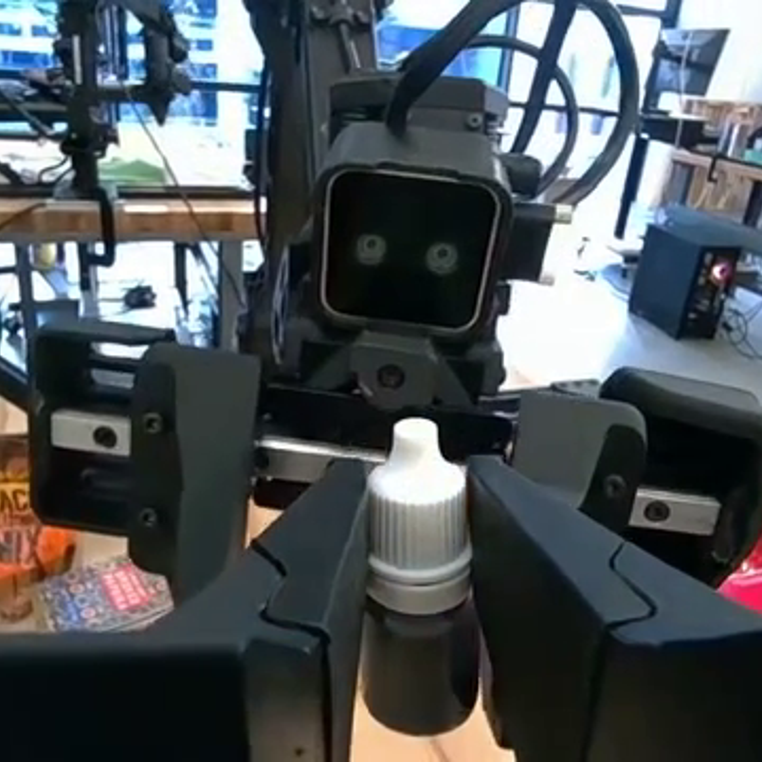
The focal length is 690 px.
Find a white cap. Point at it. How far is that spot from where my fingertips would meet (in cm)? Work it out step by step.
Where the fingertips would meet: pixel (432, 495), depth ≈ 10.9 cm
White cap: pixel (418, 483), depth ≈ 9.3 cm
Ahead = object depth - fingertip depth = 9.3 - 10.9 = -1.6 cm
Right of the fingertips ≈ -0.3 cm
Down from the fingertips ≈ -0.4 cm
Distance = √(ahead² + right² + down²) = √((-1.6)² + (-0.3)² + (-0.4)²) = 1.7 cm
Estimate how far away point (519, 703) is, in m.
0.082
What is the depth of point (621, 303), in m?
3.926
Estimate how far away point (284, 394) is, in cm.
17.6
